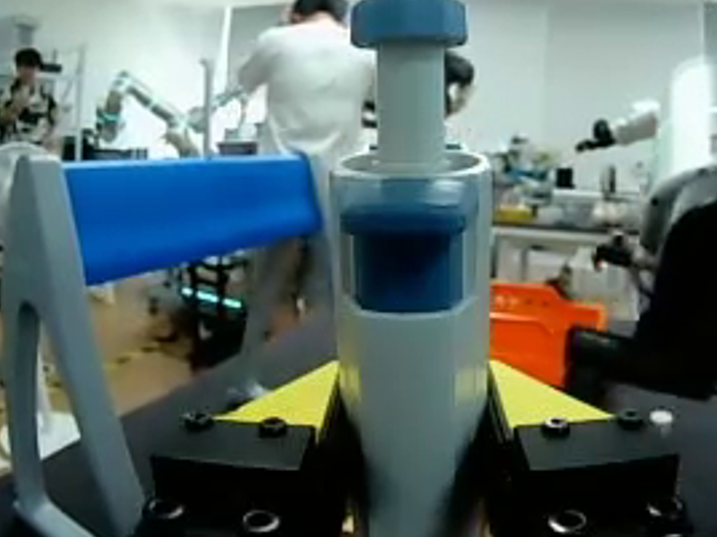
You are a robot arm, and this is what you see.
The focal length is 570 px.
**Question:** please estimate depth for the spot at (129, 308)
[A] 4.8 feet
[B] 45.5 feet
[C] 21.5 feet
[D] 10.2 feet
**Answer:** [D] 10.2 feet

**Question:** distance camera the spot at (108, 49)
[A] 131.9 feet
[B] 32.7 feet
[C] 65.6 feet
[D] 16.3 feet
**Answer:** [D] 16.3 feet

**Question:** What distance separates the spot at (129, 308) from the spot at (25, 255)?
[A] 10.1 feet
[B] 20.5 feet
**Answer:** [A] 10.1 feet

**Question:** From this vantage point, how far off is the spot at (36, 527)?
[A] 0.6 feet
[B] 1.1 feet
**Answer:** [B] 1.1 feet

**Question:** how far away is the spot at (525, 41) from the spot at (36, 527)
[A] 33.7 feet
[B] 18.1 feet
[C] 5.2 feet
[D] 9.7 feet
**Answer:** [B] 18.1 feet

